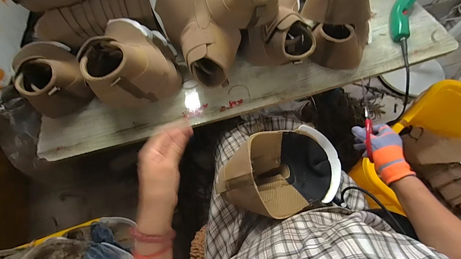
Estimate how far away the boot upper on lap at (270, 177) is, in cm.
41.1
